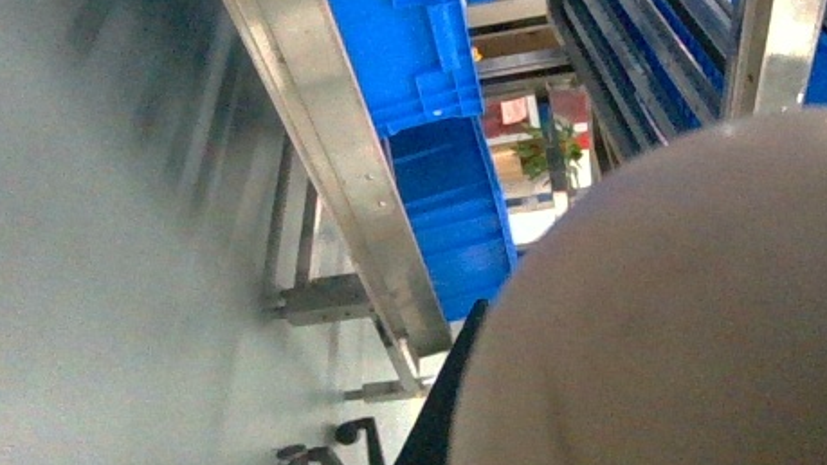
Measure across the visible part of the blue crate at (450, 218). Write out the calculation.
True size ≈ 14.6 cm
Endpoints: (415, 230), (503, 202)
Apparent size = √((503 − 415)² + (230 − 202)²) = 92 px
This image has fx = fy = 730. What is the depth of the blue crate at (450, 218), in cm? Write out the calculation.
Depth = focal length × true size ÷ apparent size = 730 × 14.6 ÷ 92 = 115.8 cm
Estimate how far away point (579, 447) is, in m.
0.077
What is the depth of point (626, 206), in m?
0.091
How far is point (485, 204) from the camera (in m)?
1.132
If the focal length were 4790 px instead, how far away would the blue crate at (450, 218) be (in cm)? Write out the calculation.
Depth = focal length × true size ÷ apparent size = 4790 × 14.6 ÷ 92 = 760.2 cm
